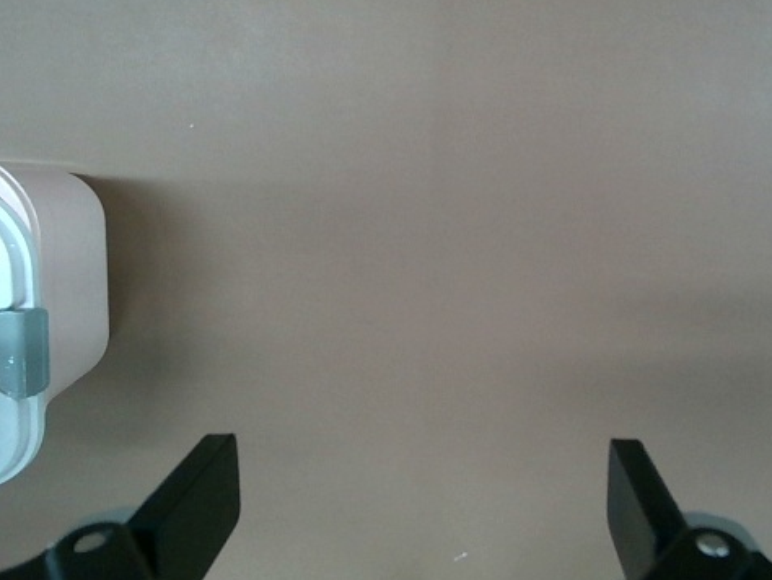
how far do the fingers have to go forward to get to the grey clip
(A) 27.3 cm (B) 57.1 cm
(A)
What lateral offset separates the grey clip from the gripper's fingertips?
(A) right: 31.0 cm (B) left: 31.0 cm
(B)
